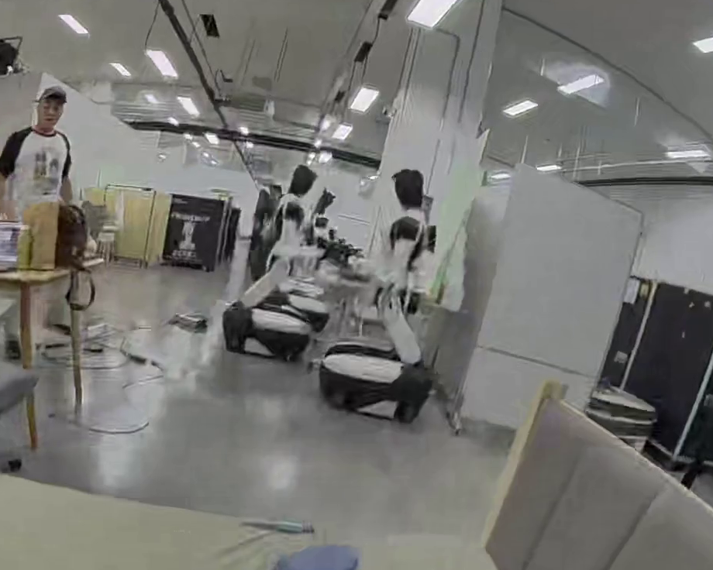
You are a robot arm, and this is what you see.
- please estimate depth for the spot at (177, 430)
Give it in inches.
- ~76.1 inches
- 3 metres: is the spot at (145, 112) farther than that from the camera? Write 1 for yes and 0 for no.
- 1
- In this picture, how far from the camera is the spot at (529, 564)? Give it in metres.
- ~0.625 metres
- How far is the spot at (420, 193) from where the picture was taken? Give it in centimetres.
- ~268.9 centimetres
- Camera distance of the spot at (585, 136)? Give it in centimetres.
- ~671.6 centimetres
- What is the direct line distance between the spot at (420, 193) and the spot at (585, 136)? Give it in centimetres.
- ~568.0 centimetres
